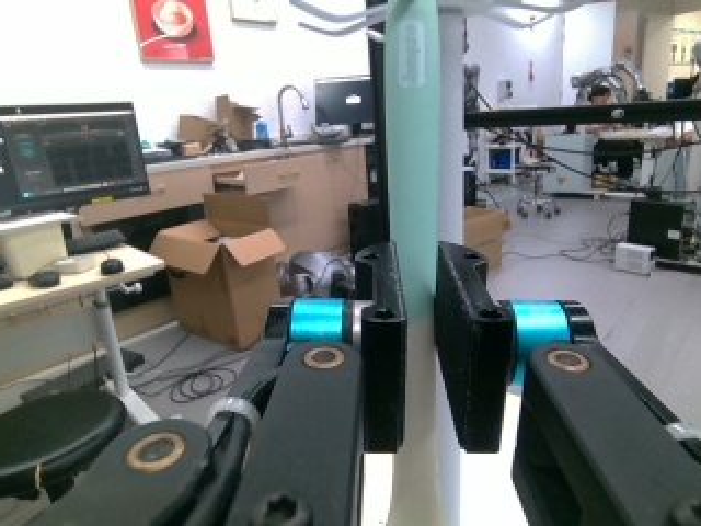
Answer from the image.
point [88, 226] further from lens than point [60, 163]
Yes
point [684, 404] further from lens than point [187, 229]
No
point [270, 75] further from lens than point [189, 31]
Yes
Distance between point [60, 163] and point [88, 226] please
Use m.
~0.72 metres
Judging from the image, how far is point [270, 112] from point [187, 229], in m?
That's roughly 1.41 metres.
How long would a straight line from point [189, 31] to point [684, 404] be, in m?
approx 3.14 metres
